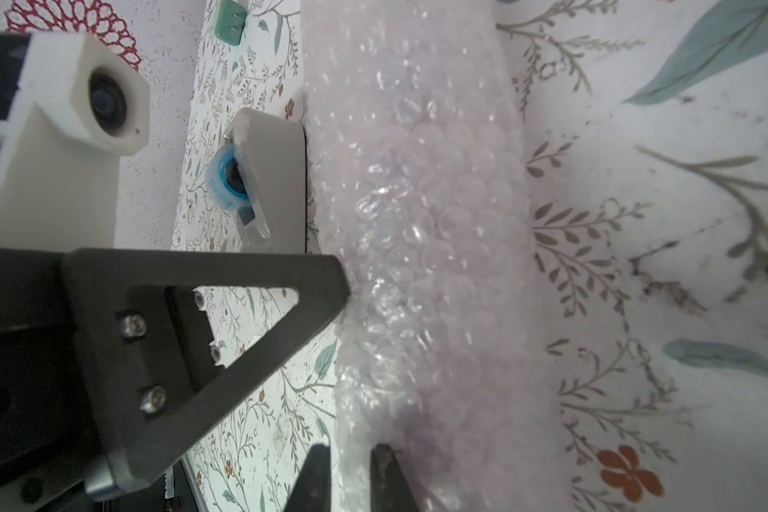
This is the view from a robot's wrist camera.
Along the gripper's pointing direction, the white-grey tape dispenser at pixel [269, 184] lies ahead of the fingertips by 18.0 centimeters.
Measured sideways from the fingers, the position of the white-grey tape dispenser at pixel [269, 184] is 6.0 centimeters left.
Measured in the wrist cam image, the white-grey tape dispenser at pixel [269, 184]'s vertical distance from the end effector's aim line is 3.1 centimeters up.
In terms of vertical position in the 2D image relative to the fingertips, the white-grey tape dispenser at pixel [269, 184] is further up.
